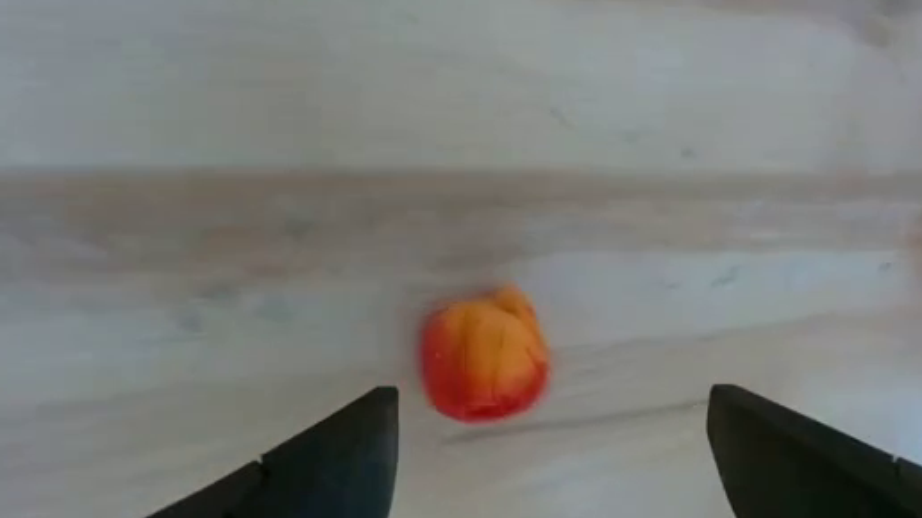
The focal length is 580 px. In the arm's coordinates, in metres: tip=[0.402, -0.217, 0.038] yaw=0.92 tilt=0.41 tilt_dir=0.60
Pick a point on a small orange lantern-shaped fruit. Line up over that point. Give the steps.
Small orange lantern-shaped fruit: pixel (483, 340)
Where the gripper would land: (521, 369)
Error right in the picture ≈ -0.006 m
Error up in the picture ≈ 0.007 m
Picture right, in the arm's axes = (cos(yaw), sin(yaw)) = (cos(0.92), sin(0.92)) = (0.606, 0.796)
Picture up, in the arm's axes = (-sin(yaw), cos(yaw)) = (-0.796, 0.606)
Move = error right · picture right + error up · picture up = -0.006 · (0.606, 0.796) + 0.007 · (-0.796, 0.606) = (-0.009, -0.001) m
Target = tip + move = (0.402, -0.217) + (-0.009, -0.001) = (0.393, -0.218) m
Distance to move = √((-0.009)² + (-0.001)²) = 0.009 m
Lined up already (within 0.02 m)? 0.009 < 0.02, so yes
